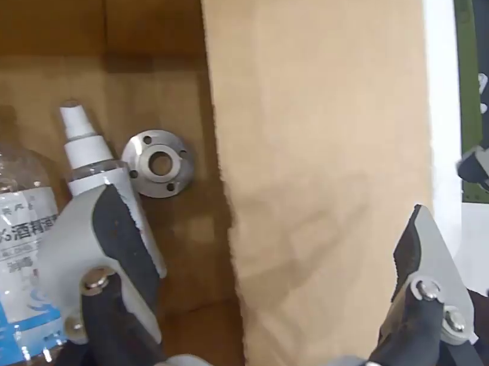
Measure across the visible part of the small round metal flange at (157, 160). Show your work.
Physical span ~ 5.8 cm
Edge pixels: (144, 131), (174, 195)
Span in the image = sqrt((174 - 144)**2 + (195 - 131)**2) = 71 px
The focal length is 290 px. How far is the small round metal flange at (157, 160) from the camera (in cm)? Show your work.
Distance = focal length * physical span / span in the image = 290 * 5.8 / 71 = 23.7 cm
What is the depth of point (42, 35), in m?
0.17
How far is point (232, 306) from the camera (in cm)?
26.5
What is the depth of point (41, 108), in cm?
19.9
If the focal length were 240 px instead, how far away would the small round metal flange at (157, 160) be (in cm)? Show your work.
Distance = focal length * physical span / span in the image = 240 * 5.8 / 71 = 19.6 cm
